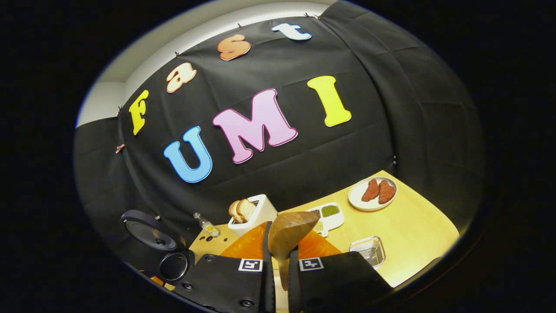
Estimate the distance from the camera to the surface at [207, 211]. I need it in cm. 76.0
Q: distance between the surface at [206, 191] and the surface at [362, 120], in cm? 103.3
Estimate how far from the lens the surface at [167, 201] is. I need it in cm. 73.6
